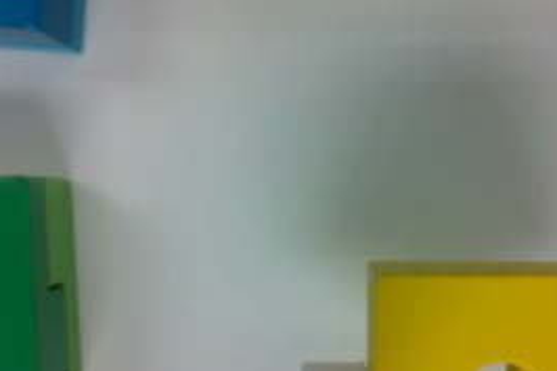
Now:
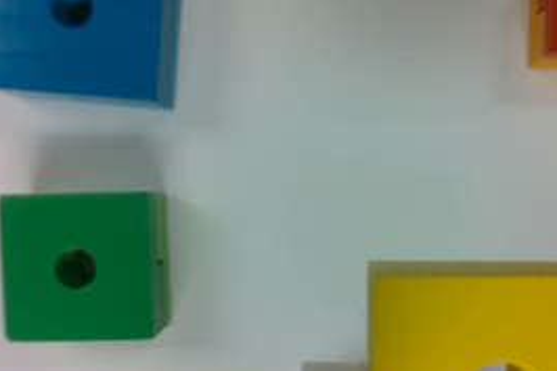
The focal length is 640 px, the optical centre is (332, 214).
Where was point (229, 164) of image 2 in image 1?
[167, 136]
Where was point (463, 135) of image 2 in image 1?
[519, 90]
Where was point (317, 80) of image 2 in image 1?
[299, 8]
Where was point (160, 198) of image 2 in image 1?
[57, 187]
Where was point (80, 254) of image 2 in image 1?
out of view
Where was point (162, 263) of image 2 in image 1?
[62, 288]
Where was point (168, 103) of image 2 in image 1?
[70, 41]
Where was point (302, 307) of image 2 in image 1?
[280, 349]
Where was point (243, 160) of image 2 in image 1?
[189, 129]
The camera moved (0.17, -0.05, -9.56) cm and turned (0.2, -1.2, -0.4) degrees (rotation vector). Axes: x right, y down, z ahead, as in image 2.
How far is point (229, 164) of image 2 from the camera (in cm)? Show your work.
Same point in image 1: (167, 136)
Lens distortion: small
Corrected for the turn = (167, 136) rotated by (-0.2, 1.2, 0.4) degrees = (182, 138)
Disparity in x = 182 − 229 = -47 px
Pixels from centre = 182 − 332 = -150 px
Depth = (focal length × move right − pixels from centre × move ahead) ÷ disparity = (640 × 0.17 − (-150) × (-9.56)) ÷ (-47) = (108.8 − 1434) ÷ (-47) = -1325.2 ÷ (-47) = 28.2 cm
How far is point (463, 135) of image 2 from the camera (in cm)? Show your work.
Same point in image 1: (519, 90)
Lens distortion: small
Corrected for the turn = (519, 90) rotated by (-0.2, 1.2, 0.4) degrees = (534, 93)
Disparity in x = 534 − 463 = 71 px
Pixels from centre = 534 − 332 = 202 px
Depth = (focal length × move right − pixels from centre × move ahead) ÷ disparity = (640 × 0.17 − 202 × (-9.56)) ÷ 71 = (108.8 − (-1931.12)) ÷ 71 = 2039.92 ÷ 71 = 28.7 cm
